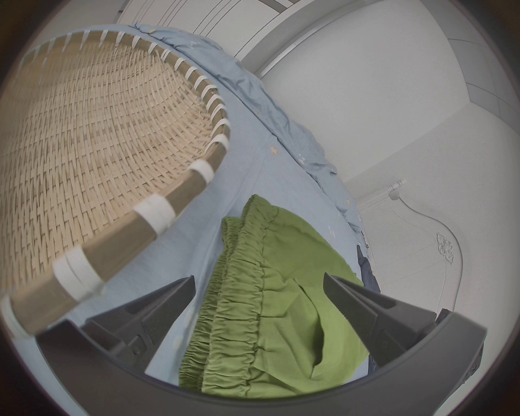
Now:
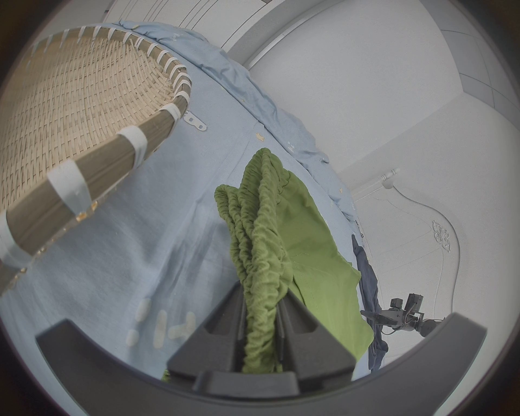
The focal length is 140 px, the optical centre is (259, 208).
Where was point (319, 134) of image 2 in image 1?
[327, 144]
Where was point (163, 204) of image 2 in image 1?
[197, 219]
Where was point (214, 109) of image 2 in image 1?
[233, 122]
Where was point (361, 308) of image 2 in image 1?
hidden
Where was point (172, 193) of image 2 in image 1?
[204, 208]
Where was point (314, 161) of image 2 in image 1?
[323, 173]
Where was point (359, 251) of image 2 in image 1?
[363, 262]
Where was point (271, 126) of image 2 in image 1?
[283, 138]
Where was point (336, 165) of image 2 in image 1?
[343, 175]
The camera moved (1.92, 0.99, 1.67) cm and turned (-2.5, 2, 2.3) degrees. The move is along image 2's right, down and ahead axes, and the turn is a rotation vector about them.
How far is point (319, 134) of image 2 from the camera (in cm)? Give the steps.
Same point in image 1: (327, 144)
Lens distortion: too large to triangulate
Depth ~ 134.1 cm
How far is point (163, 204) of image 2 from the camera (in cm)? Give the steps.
Same point in image 1: (197, 219)
Lens distortion: too large to triangulate
Depth ~ 10.4 cm
